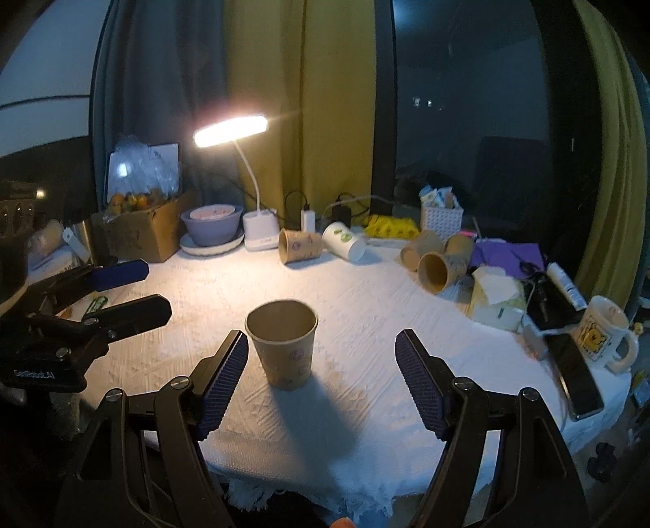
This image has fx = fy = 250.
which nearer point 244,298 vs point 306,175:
point 244,298
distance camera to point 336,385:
0.261 meters
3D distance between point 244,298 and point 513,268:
0.552 meters
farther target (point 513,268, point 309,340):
point 513,268
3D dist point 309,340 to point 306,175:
0.478 meters
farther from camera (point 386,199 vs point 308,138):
point 386,199
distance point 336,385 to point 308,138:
0.533 meters
